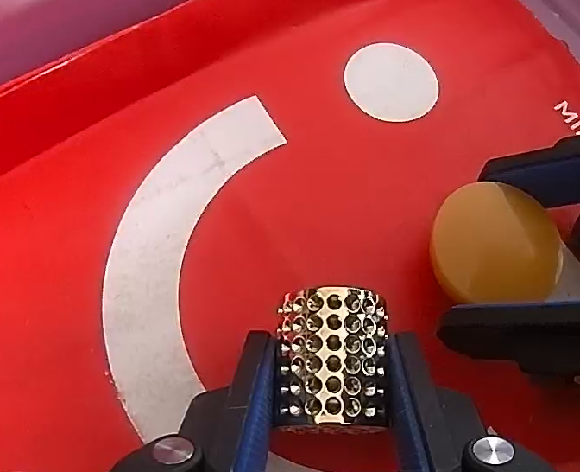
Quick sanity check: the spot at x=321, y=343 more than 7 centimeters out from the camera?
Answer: Yes.
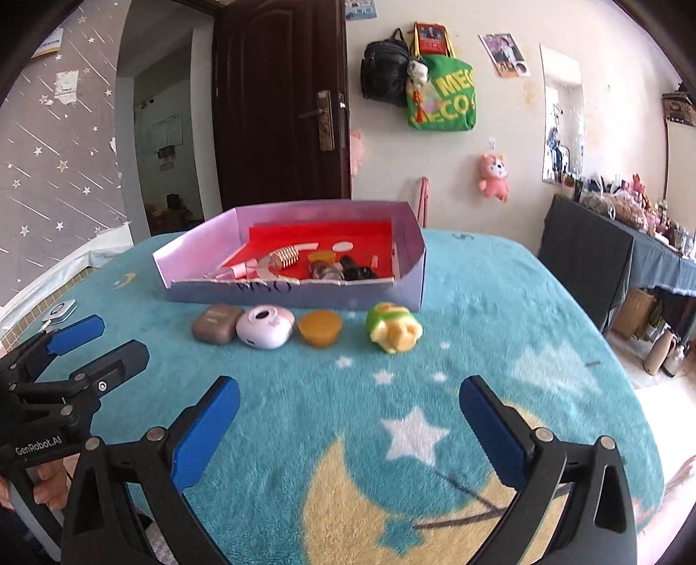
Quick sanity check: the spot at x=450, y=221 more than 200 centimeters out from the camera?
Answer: No.
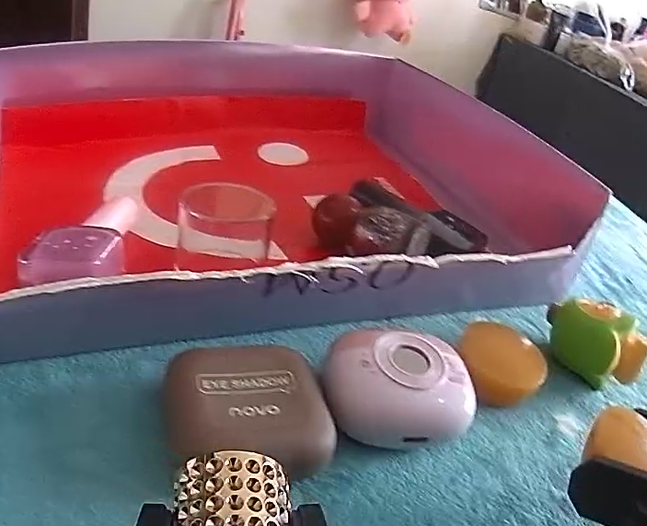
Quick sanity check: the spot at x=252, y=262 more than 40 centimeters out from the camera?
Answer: No.
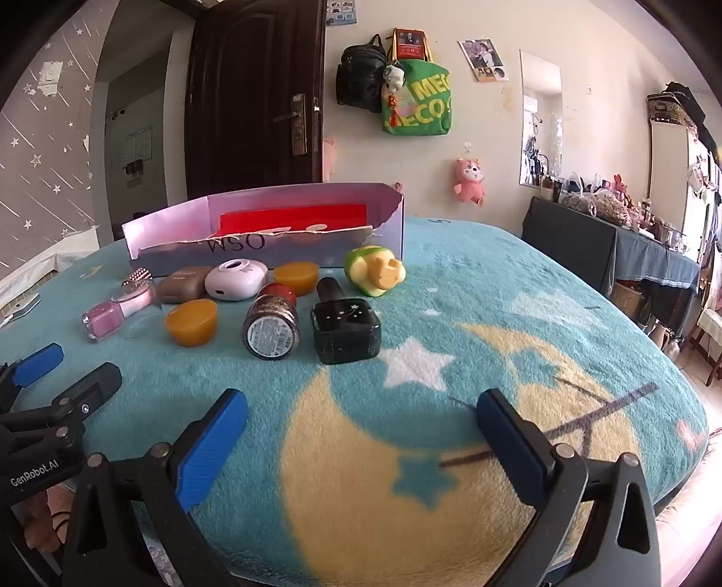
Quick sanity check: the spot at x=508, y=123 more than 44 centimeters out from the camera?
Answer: Yes.
